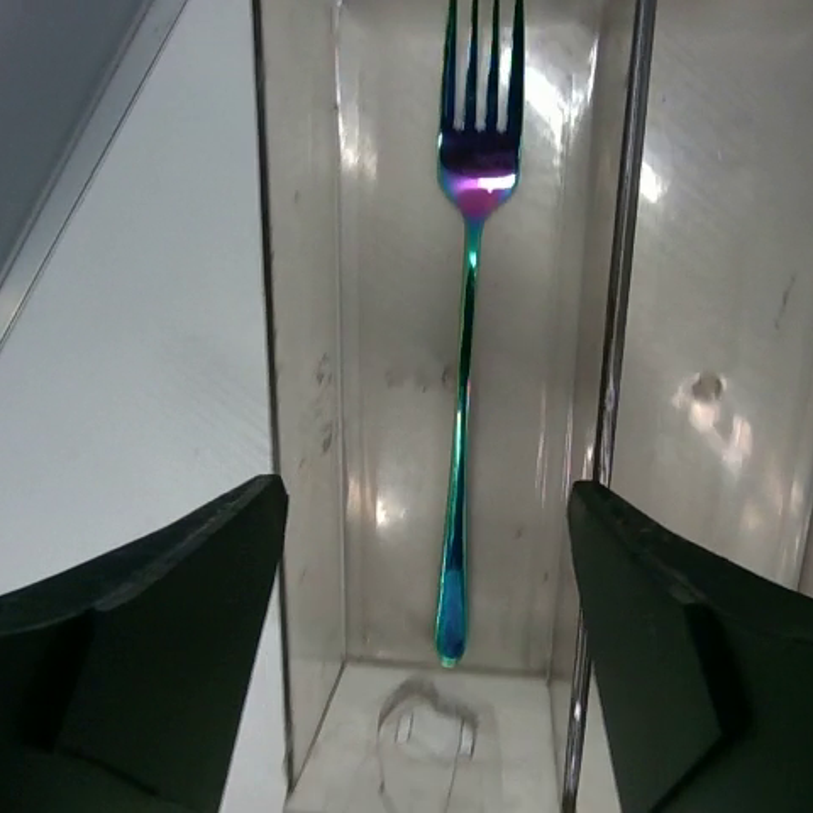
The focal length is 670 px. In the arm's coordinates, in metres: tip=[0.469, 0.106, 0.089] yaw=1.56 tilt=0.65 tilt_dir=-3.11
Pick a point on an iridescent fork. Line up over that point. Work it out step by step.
Iridescent fork: at (478, 156)
Where the gripper would land: (440, 424)
Gap right in the picture ~ 0.011 m
Gap up in the picture ~ 0.079 m
Picture right, in the arm's axes = (cos(yaw), sin(yaw)) = (cos(1.56), sin(1.56)) = (0.011, 1.000)
Picture up, in the arm's axes = (-sin(yaw), cos(yaw)) = (-1.000, 0.011)
Move = gap right * picture right + gap up * picture up = 0.011 * (0.011, 1.000) + 0.079 * (-1.000, 0.011) = (-0.079, 0.012) m
Target = tip + move = (0.469, 0.106) + (-0.079, 0.012) = (0.390, 0.118) m
Distance to move = sqrt((-0.079)**2 + 0.012**2) = 0.080 m
Lined up to begin with (within 0.02 m)? 0.080 >= 0.02, so no
